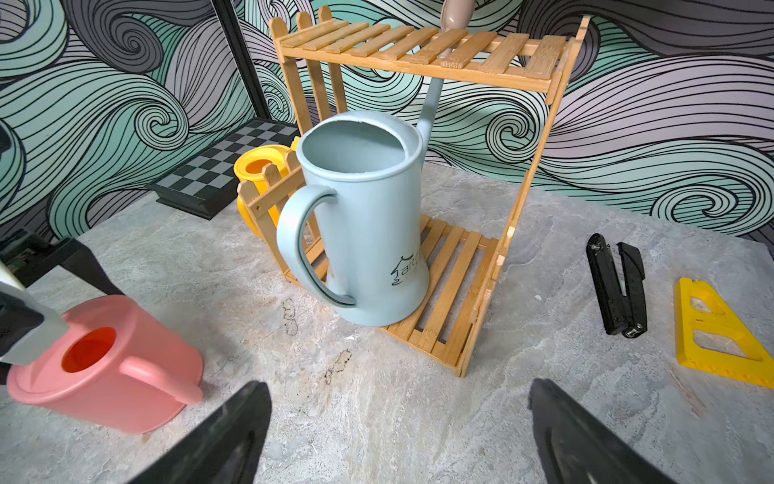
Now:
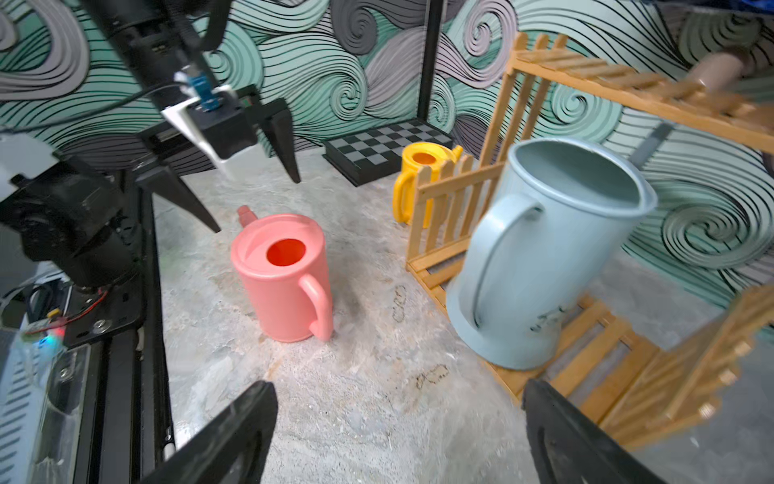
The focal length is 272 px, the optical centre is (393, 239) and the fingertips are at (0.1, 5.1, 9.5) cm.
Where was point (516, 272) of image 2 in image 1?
[352, 248]
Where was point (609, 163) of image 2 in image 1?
[378, 127]
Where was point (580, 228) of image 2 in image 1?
[372, 195]
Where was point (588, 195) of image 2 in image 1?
[370, 163]
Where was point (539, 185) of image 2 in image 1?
[322, 173]
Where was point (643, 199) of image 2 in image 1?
[407, 151]
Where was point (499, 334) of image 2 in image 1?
[373, 302]
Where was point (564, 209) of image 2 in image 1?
[351, 186]
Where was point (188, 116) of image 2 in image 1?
out of view
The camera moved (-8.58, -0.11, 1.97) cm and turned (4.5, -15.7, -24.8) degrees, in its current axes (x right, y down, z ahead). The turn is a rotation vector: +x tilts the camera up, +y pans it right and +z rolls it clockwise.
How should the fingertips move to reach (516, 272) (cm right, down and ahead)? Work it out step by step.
Match in image 1: (352, 248)
Lens distortion: small
Corrected for the turn = (352, 248) rotated by (-4.5, 15.7, 24.8) degrees = (420, 267)
Shift in x = 420 - 516 = -96 px
Pixels from centre = 420 - 393 = 27 px
Depth = (focal length * move right - pixels from centre * move ahead) / shift = (272 * (-8.58) - 27 * 1.97) / (-96) = (-2333.76 - 53.19) / (-96) = -2386.95 / (-96) = 24.9 cm
Right of the camera: about 11.2 cm
Down from the camera: about 2.8 cm
From the fingertips = (right, down, depth) - fingertips = (11.2, 2.8, 24.9) - (0.1, 5.1, 9.5) = (11.1, -2.3, 15.4) cm
Between the fingers? no
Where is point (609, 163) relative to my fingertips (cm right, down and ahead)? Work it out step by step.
Match in image 1: (378, 127)
Lens distortion: small
Corrected for the turn = (378, 127) rotated by (-4.5, 15.7, 24.8) degrees = (496, 166)
Shift in x = 496 - 609 = -113 px
Pixels from centre = 496 - 393 = 103 px
Depth = (focal length * move right - pixels from centre * move ahead) / shift = (272 * (-8.58) - 103 * 1.97) / (-113) = (-2333.76 - 202.91) / (-113) = -2536.67 / (-113) = 22.4 cm
Right of the camera: about 17.8 cm
Down from the camera: about -5.8 cm
From the fingertips = (right, down, depth) - fingertips = (17.8, -5.8, 22.4) - (0.1, 5.1, 9.5) = (17.7, -10.9, 12.9) cm
Between the fingers? no
